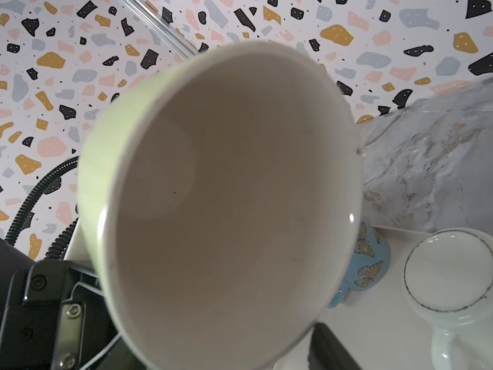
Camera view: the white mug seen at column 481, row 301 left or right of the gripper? right
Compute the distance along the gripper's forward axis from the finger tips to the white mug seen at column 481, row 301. about 0.088 m
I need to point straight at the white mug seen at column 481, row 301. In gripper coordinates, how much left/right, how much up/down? right 0.180 m; down 0.083 m
